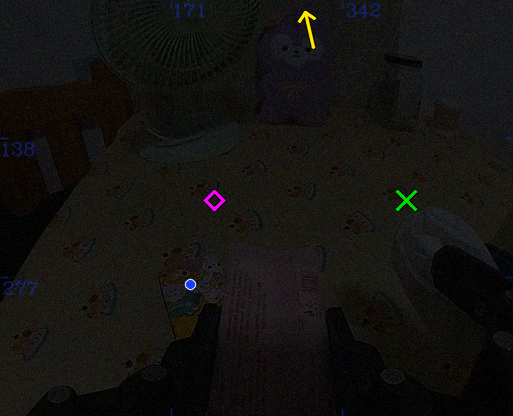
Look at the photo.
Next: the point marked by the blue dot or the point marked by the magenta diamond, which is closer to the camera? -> The point marked by the blue dot.
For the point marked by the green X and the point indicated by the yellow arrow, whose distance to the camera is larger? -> The point indicated by the yellow arrow.
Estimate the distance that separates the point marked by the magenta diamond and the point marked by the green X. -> 9.0 inches.
